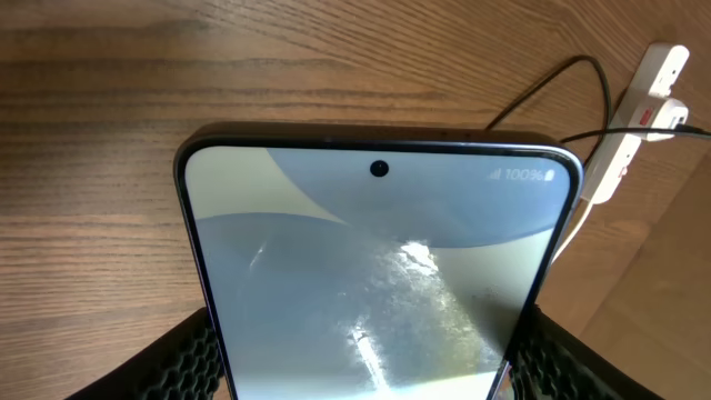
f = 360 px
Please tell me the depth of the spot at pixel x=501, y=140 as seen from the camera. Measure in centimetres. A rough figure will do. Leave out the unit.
6

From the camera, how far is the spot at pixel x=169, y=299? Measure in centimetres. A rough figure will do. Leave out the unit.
26

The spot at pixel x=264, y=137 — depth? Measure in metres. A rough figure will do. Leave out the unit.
0.06

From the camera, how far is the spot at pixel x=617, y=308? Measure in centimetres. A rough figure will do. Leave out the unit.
83

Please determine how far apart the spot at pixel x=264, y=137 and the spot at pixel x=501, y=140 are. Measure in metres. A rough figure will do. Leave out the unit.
0.04

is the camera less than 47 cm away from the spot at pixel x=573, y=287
Nope.

